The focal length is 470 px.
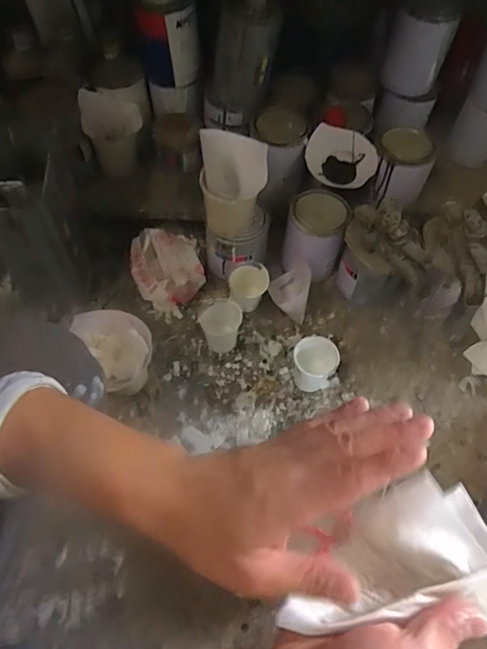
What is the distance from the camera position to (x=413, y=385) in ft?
2.579

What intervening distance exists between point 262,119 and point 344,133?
5.85 inches

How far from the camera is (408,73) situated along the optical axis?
829 millimetres

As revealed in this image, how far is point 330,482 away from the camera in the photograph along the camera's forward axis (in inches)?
9.87

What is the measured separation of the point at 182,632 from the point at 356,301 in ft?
1.873

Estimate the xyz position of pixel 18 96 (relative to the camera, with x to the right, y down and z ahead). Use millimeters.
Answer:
(-368, -373, 769)

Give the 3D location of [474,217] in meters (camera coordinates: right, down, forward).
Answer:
(0.348, -0.162, 0.710)

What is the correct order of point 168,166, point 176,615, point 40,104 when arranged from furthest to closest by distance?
point 168,166 → point 40,104 → point 176,615

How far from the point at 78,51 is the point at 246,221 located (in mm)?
525

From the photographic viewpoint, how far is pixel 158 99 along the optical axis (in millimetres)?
876

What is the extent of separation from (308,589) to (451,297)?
67.8 centimetres

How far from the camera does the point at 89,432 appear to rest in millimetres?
320

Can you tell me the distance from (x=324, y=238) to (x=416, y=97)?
13.35 inches

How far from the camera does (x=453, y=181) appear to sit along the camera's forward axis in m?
0.994

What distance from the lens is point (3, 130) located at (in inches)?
28.04

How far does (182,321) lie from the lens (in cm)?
83.2

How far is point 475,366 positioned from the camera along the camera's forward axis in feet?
2.575

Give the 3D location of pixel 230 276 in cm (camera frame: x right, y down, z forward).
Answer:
(-2.3, -8.4, 81.3)

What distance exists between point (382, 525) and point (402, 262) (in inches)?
20.57

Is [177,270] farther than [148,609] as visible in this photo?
Yes

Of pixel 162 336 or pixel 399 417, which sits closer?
pixel 399 417

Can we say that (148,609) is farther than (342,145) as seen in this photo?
No

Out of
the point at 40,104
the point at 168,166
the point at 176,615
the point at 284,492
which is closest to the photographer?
the point at 284,492
